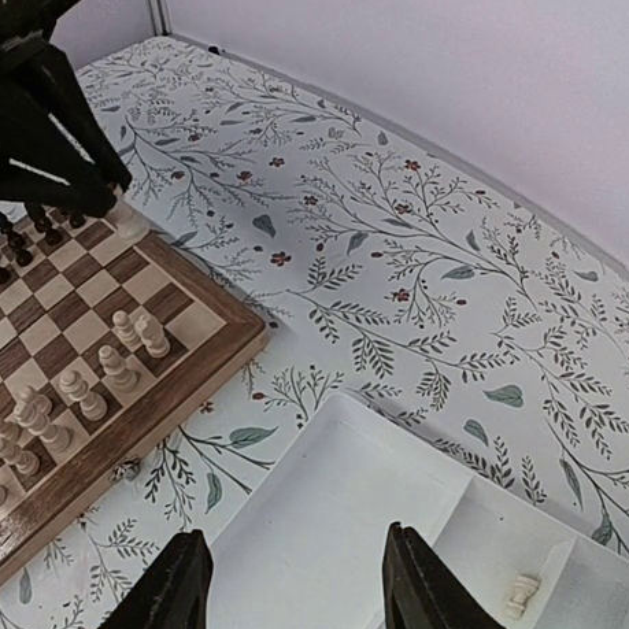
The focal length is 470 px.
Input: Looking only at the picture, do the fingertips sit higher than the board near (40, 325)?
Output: Nope
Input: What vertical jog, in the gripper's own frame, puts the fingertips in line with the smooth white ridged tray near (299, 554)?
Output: 157 mm down
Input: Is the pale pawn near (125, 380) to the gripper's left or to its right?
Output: Left
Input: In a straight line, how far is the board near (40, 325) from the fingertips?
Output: 320 mm
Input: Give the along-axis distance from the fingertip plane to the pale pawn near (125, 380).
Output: 190 mm
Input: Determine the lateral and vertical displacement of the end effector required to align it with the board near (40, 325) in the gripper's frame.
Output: 198 mm left and 68 mm down
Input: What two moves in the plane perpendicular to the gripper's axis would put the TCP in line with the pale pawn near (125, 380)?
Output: 109 mm left and 82 mm down
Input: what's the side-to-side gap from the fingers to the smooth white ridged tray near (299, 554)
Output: 7 mm right
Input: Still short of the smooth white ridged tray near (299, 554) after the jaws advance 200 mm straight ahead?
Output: Nope
